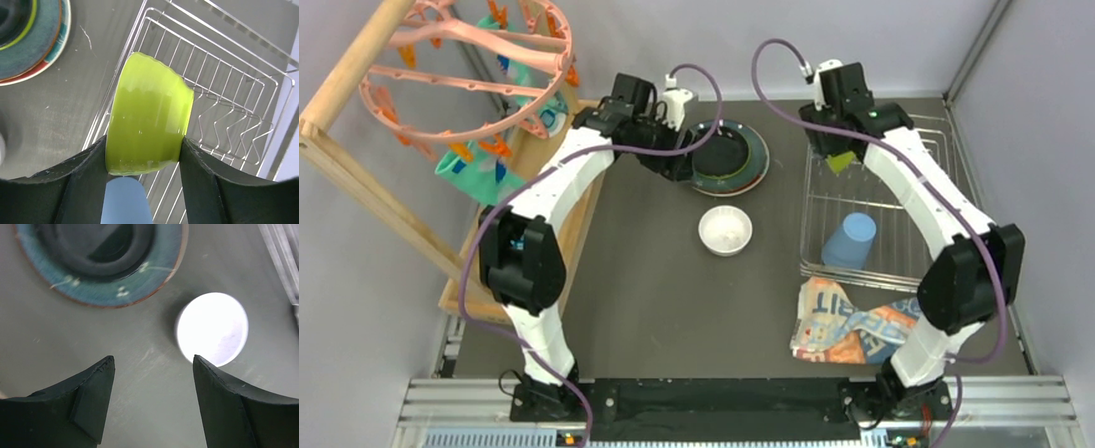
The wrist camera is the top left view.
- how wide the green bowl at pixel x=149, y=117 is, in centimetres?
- Roughly 5.5 centimetres
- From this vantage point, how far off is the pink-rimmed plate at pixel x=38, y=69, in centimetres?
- Roughly 26.5 centimetres
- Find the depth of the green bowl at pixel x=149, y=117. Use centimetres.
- Roughly 12.0 centimetres
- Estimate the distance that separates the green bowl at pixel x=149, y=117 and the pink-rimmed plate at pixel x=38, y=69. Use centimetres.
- Roughly 22.8 centimetres
